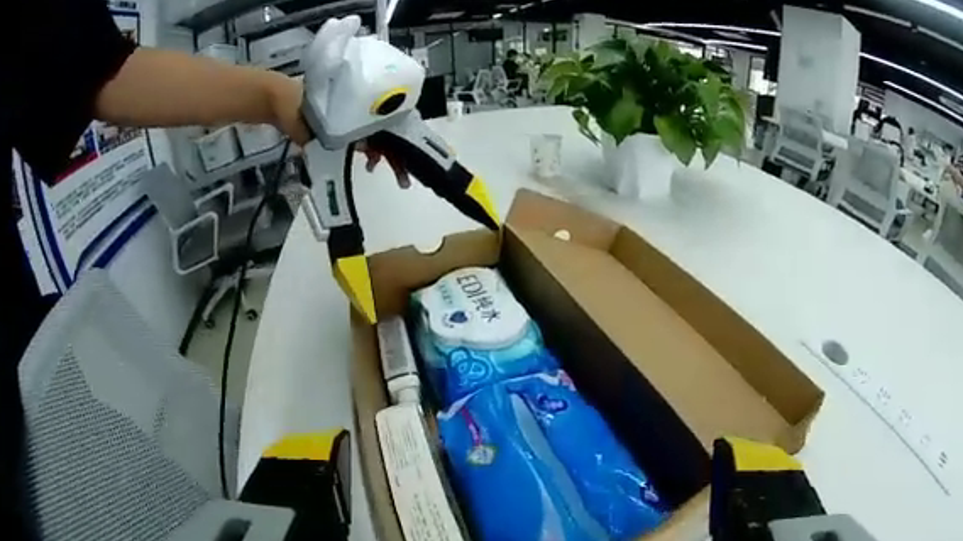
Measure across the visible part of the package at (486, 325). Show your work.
True span ~ 9.0 cm
Edges: (418, 349), (526, 312)
Apparent span = sqrt((526 - 418)**2 + (349 - 312)**2) = 114 px
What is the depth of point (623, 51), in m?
0.449
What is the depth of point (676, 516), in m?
0.119
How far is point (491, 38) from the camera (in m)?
5.617
